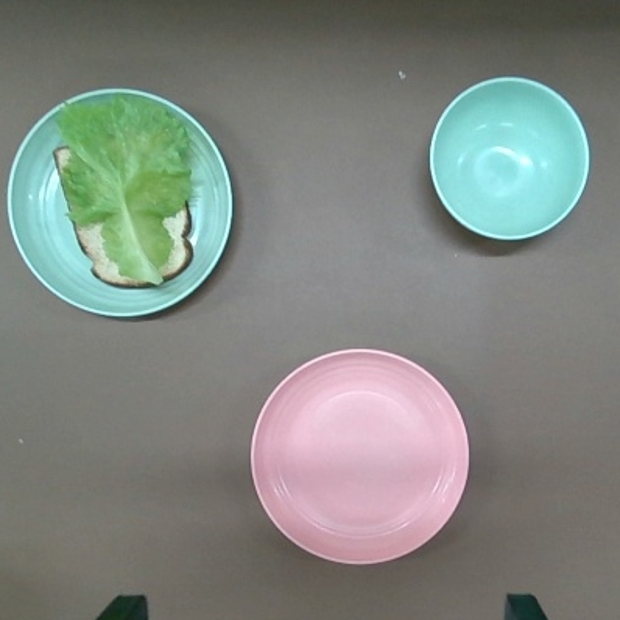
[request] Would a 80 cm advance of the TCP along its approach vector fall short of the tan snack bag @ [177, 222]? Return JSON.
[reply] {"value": null}
